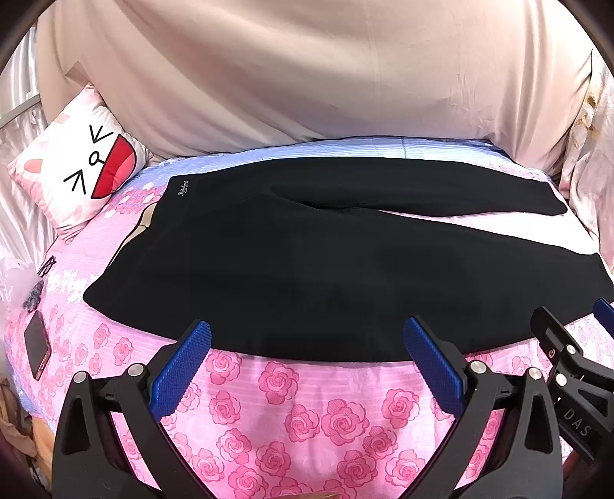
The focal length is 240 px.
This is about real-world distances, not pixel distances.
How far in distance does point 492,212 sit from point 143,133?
807 millimetres

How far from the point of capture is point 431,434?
127 mm

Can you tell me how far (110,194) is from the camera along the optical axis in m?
0.471

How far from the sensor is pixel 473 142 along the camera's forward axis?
45.8cm

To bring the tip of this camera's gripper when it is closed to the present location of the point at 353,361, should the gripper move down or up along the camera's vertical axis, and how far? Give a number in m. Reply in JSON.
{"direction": "down", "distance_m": 0.057}

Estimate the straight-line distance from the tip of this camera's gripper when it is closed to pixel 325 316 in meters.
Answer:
0.073

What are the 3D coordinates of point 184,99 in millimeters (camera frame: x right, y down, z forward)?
(-264, -328, 389)

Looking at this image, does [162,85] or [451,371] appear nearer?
[451,371]

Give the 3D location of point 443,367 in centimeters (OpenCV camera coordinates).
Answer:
(5.0, 4.2, 6.9)

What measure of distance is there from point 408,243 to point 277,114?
36.7cm

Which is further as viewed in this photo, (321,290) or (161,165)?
(161,165)

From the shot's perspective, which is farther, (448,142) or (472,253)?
(448,142)

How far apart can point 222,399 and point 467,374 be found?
0.615 feet

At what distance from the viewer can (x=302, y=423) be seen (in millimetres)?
151

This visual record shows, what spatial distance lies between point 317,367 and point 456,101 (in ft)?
1.713

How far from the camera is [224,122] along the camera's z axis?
44.9cm

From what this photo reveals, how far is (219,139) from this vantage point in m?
0.493

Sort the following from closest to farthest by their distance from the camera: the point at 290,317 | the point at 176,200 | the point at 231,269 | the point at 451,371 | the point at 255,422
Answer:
the point at 451,371 → the point at 255,422 → the point at 290,317 → the point at 231,269 → the point at 176,200

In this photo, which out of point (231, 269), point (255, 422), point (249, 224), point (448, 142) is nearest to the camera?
point (255, 422)

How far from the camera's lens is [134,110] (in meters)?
0.400

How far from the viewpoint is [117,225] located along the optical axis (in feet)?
1.259

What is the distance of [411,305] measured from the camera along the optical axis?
0.631 feet

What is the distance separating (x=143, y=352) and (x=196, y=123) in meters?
0.479

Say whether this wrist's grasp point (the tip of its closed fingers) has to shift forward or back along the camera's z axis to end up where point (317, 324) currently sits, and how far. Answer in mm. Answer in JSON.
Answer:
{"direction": "forward", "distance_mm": 65}

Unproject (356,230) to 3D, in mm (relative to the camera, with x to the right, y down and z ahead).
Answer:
(56, -23, 260)

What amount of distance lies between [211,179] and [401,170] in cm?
31.3

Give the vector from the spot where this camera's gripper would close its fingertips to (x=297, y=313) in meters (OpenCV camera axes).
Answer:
(-0.007, 0.020, 0.072)
